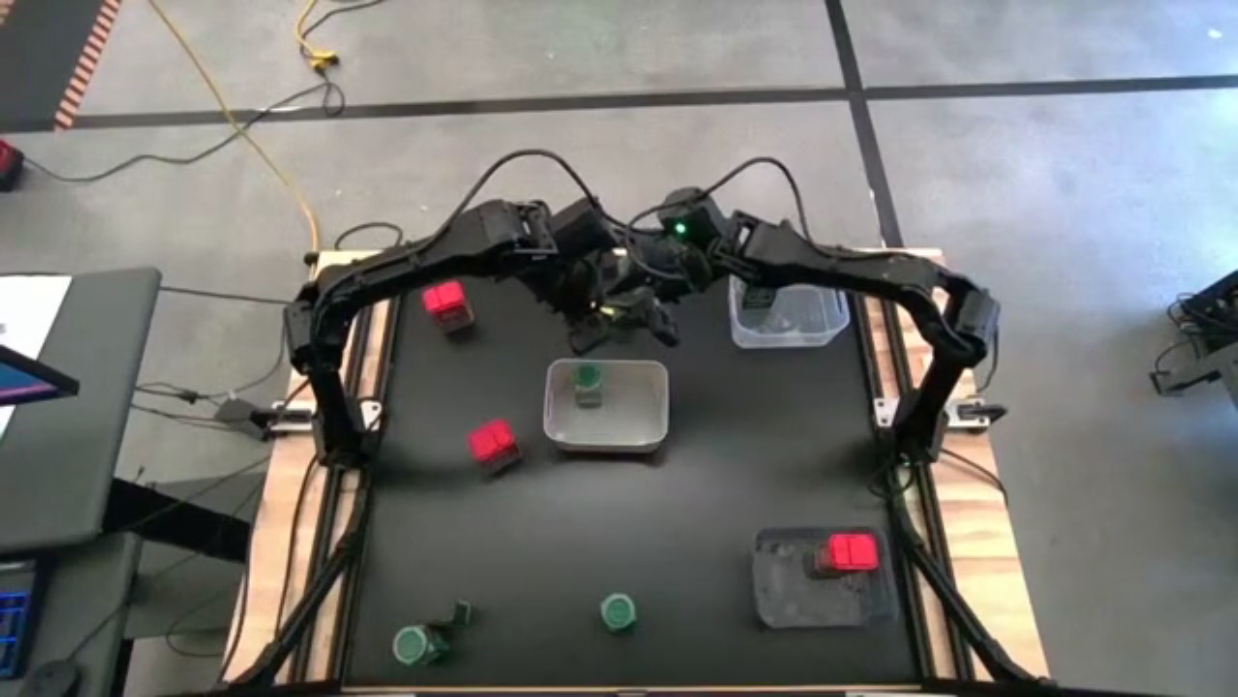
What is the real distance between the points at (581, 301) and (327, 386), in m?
0.345
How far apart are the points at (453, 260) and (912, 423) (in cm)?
68.0
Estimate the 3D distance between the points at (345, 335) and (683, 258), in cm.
43.6
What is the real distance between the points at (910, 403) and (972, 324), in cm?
25.2
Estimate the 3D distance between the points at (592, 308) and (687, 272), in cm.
13.7
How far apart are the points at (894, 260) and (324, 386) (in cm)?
71.6
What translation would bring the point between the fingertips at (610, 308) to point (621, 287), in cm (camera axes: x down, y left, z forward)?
-3.3, -1.7, 0.9
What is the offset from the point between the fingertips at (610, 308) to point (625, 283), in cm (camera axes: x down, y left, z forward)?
-3.8, -2.3, 0.4
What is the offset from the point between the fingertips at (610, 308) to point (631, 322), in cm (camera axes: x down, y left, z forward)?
2.2, -3.1, -4.9
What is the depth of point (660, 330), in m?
0.814
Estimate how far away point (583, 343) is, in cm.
78.6
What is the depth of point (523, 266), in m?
0.690
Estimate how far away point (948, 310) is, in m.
0.716
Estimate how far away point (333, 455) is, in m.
0.928
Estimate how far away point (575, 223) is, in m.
0.705
